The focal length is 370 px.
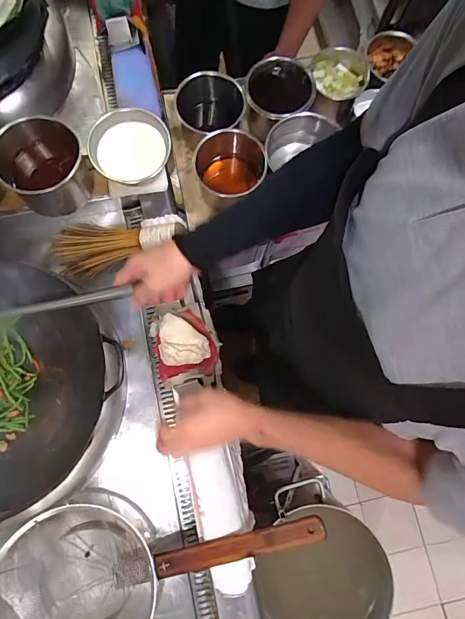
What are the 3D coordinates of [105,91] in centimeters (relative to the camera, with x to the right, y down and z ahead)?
(-33.2, -56.8, 96.9)

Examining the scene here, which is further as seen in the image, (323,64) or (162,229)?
(323,64)

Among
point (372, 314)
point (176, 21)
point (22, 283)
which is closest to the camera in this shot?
point (372, 314)

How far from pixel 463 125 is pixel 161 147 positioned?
75.0cm

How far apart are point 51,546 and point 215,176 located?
0.880 m

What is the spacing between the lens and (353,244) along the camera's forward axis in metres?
0.365

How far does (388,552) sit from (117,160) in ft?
5.269

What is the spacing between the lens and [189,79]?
32.23 inches

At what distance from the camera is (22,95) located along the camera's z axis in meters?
0.859

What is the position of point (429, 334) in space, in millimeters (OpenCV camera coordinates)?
(139, 18, 269)

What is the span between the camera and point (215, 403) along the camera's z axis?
552 mm

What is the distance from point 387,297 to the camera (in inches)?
12.23

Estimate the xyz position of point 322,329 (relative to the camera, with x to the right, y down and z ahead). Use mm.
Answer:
(109, 24, 458)

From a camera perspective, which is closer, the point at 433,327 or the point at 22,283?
the point at 433,327

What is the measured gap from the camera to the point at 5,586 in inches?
28.02

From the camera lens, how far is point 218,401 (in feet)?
1.824

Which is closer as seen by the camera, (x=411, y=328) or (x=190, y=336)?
(x=411, y=328)

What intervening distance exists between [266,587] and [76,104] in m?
1.360

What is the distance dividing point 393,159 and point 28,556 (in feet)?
2.863

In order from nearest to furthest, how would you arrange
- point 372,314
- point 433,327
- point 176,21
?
point 433,327, point 372,314, point 176,21

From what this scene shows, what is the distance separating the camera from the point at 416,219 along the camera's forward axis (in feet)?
0.915

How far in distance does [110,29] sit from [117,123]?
0.262m

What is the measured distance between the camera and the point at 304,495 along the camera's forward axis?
931mm
